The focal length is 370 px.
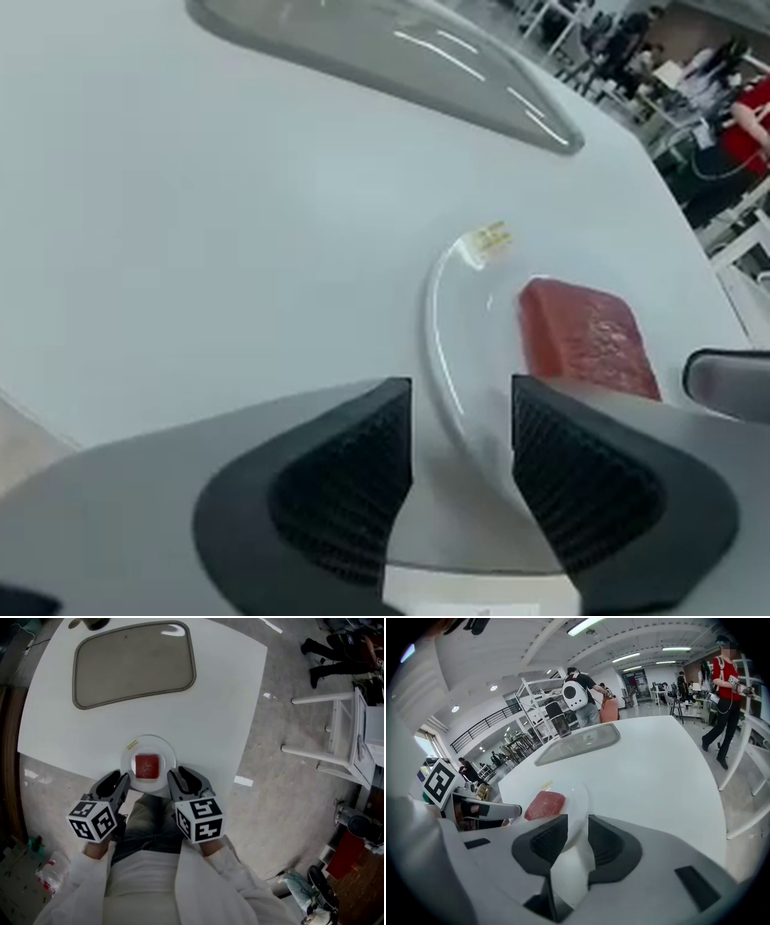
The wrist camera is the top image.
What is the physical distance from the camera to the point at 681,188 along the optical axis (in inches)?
52.96

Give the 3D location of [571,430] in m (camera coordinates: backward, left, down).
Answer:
(-0.083, -0.042, 0.031)

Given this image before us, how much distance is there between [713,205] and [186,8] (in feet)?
6.657

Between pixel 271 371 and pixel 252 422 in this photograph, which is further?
pixel 271 371

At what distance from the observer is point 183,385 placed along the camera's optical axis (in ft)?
0.333

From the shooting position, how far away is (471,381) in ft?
0.429

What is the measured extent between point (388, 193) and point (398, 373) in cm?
8.6

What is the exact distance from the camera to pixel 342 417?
0.092m

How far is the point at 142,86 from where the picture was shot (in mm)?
137

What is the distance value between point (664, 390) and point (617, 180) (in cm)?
24.4

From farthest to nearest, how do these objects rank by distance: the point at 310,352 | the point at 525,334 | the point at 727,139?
1. the point at 727,139
2. the point at 525,334
3. the point at 310,352

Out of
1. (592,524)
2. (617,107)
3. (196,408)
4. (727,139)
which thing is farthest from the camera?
(617,107)

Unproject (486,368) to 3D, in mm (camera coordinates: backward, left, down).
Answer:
(-135, -36, 23)

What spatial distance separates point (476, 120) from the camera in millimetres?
244

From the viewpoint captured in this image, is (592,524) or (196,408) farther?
(196,408)

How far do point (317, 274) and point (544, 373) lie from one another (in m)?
0.090

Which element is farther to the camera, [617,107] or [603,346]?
[617,107]

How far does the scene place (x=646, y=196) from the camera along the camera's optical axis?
34.1 centimetres

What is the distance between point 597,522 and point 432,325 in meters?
0.084

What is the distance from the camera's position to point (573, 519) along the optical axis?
84 mm

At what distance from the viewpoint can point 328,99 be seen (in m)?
0.186

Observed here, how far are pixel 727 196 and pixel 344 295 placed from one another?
1989mm

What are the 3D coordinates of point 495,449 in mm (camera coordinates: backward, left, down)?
(-121, -34, 48)
